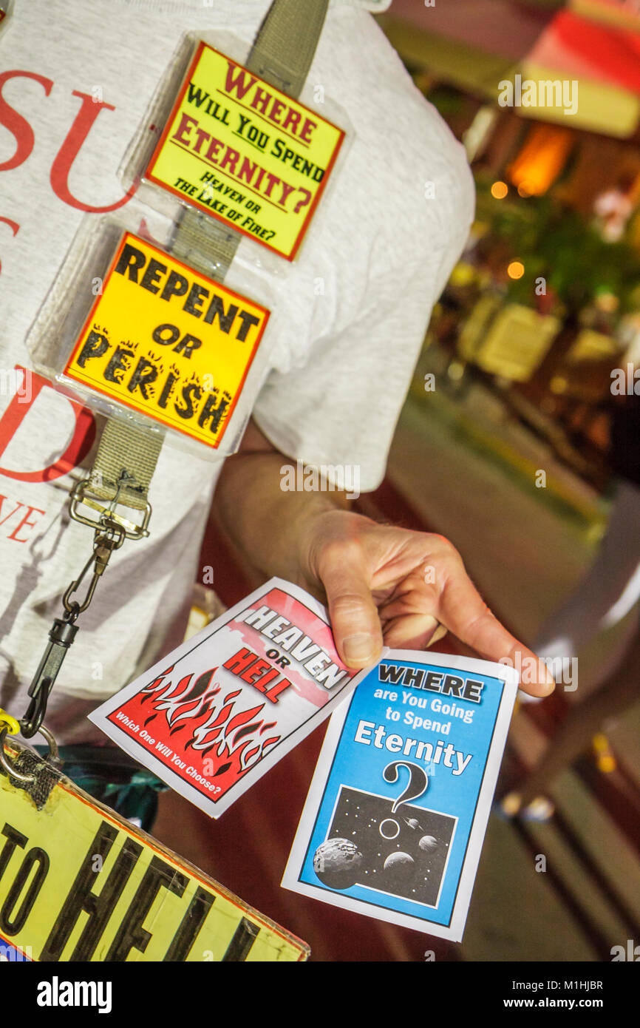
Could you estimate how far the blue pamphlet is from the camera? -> The z-distance from the camera to the blue pamphlet is 411 mm.
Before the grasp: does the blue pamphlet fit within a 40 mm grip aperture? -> Nope
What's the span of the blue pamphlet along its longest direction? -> Lengthwise, the blue pamphlet comes in at around 133 mm.
